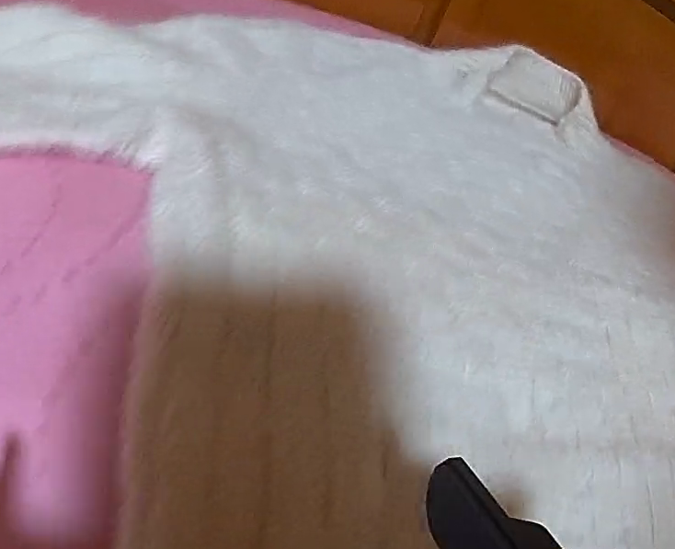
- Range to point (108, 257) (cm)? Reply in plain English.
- In camera coordinates, point (108, 257) has a depth of 16.7 centimetres.
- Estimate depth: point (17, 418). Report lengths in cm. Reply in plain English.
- The range from the camera to point (17, 418) is 12.7 centimetres.
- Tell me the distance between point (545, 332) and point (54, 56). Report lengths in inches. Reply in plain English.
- The 3D distance between point (545, 332) and point (54, 56) comes to 9.5 inches.
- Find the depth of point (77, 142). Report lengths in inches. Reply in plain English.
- Seen from the camera, point (77, 142) lies at a depth of 7.4 inches.
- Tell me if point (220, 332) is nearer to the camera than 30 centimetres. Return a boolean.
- True
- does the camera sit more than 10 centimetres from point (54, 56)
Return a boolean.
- True
